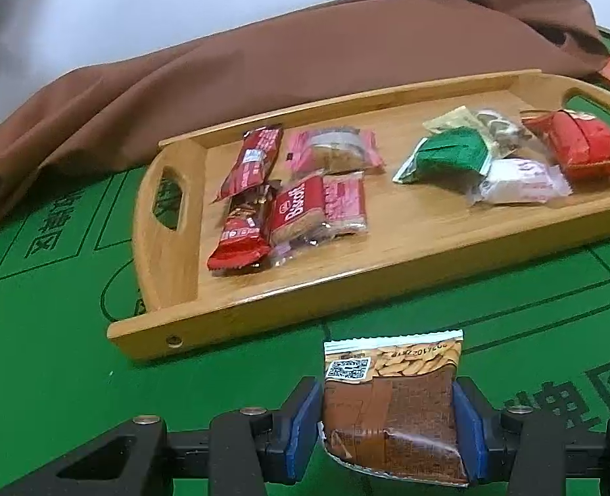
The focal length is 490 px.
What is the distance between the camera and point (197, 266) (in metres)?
0.289

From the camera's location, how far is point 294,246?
0.277 meters

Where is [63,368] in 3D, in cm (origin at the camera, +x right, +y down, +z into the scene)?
(-14.4, 6.7, 25.7)

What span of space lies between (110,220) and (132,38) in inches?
26.33

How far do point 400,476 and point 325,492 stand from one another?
1.89 inches

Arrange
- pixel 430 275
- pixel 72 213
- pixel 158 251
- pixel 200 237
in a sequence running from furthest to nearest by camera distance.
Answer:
pixel 72 213 → pixel 200 237 → pixel 158 251 → pixel 430 275

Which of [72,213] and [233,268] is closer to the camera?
[233,268]

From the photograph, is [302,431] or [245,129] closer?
[302,431]

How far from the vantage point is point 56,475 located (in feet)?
0.241

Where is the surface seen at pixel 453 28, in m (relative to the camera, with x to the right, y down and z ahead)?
(0.161, -0.255, 0.506)

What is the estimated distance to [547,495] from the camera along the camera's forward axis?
2.45 inches

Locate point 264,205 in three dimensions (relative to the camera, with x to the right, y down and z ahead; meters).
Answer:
(-0.025, -0.026, 0.306)

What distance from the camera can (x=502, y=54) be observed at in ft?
1.539

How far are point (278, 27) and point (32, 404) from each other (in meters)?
0.423

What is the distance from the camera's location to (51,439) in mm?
215

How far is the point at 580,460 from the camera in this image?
8.4 cm

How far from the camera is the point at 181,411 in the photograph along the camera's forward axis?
216 mm

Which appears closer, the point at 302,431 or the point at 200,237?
the point at 302,431

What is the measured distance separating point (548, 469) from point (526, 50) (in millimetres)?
516

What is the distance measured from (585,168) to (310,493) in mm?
244

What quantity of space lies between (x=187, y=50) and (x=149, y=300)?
0.325 meters

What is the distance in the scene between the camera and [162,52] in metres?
0.471

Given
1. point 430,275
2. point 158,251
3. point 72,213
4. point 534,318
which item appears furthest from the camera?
point 72,213
